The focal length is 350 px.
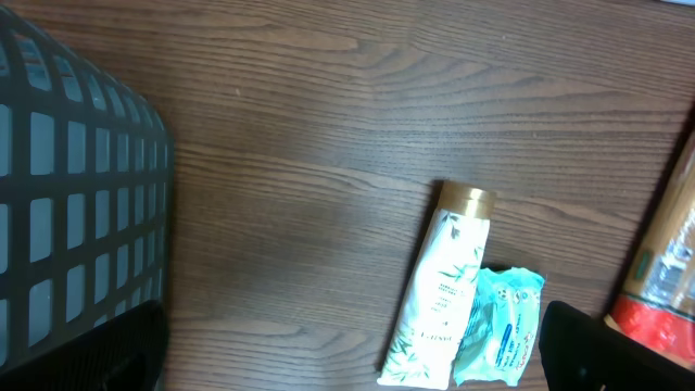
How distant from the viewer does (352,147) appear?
1.109ft

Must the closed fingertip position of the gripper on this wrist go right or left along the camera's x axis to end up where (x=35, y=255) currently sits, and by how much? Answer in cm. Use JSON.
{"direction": "left", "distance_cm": 13.3}

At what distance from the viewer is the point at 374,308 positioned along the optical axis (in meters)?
0.353

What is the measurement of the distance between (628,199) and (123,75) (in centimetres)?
51.0

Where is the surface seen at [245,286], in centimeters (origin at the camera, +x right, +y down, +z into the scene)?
(-10.1, 8.7, 34.3)

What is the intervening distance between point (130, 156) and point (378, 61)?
0.224 meters

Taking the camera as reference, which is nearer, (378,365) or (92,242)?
(92,242)

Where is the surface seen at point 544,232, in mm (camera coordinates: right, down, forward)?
(199, 37, 357)

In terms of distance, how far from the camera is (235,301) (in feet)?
1.128

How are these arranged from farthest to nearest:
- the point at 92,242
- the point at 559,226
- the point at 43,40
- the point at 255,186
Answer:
the point at 559,226, the point at 255,186, the point at 92,242, the point at 43,40

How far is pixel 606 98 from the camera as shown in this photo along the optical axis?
1.149ft

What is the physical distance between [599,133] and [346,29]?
272mm

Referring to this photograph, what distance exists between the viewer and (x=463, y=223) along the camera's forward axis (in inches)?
12.13

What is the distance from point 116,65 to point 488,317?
416 mm

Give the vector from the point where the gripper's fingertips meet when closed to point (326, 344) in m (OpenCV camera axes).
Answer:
(-0.022, 0.115, 0.258)

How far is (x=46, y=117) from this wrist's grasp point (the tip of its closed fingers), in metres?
0.155

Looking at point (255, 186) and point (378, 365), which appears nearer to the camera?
point (255, 186)

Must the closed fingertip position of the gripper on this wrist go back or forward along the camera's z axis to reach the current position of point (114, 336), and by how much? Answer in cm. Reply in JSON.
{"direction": "back", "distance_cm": 2.0}

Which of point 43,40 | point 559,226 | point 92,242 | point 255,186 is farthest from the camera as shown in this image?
point 559,226

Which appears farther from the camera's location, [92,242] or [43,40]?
[92,242]

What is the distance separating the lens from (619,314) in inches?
14.17

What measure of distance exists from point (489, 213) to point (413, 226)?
0.072 metres

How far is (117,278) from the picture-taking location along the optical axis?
0.747ft

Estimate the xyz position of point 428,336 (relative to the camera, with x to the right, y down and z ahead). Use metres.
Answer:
(0.073, 0.129, 0.326)

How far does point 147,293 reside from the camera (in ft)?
0.923

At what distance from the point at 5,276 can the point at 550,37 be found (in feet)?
1.412

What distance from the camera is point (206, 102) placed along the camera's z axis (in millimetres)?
327
